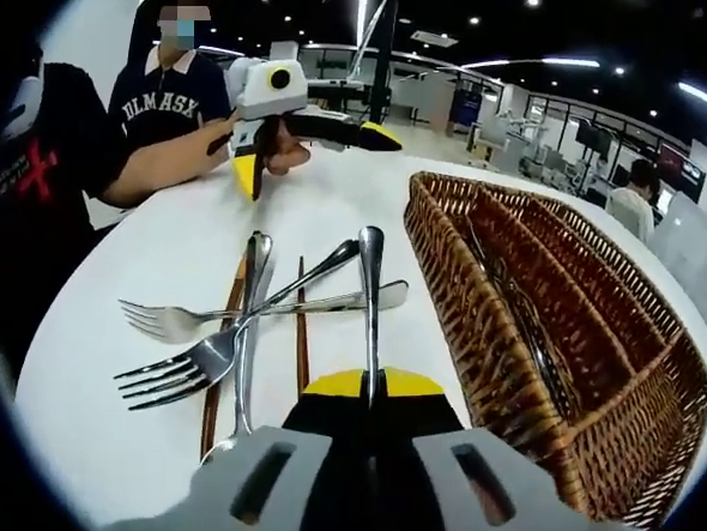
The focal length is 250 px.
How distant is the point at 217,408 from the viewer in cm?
9.8

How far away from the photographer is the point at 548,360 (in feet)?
0.400

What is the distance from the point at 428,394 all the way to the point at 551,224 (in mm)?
257

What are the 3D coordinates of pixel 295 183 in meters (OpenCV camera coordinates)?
(-0.078, -0.107, 0.318)

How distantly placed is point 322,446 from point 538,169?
5091mm

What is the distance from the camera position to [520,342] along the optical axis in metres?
0.083

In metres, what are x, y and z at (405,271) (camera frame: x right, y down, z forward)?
(0.041, 0.005, 0.197)

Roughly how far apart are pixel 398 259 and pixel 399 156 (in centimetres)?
37.9

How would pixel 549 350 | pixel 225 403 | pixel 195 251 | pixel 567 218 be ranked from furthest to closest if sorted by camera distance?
pixel 567 218
pixel 195 251
pixel 549 350
pixel 225 403

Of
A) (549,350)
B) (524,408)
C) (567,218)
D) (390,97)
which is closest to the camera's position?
(524,408)

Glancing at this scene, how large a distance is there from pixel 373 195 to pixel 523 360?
266 millimetres

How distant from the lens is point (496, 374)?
92 millimetres

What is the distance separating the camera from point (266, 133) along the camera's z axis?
9.27 inches

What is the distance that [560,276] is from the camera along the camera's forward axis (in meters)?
0.134

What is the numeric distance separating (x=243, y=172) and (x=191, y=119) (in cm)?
78.4

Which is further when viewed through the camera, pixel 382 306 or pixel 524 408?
pixel 382 306

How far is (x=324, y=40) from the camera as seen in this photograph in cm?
375.5

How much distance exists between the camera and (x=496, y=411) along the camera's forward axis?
0.085 meters

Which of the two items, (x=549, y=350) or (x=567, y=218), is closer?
(x=549, y=350)

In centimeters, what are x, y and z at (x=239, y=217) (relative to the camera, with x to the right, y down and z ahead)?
(-11.8, -4.8, 23.8)

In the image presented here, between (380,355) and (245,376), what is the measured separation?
0.075 metres

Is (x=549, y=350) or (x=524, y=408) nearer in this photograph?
(x=524, y=408)

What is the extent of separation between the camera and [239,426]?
9.3cm
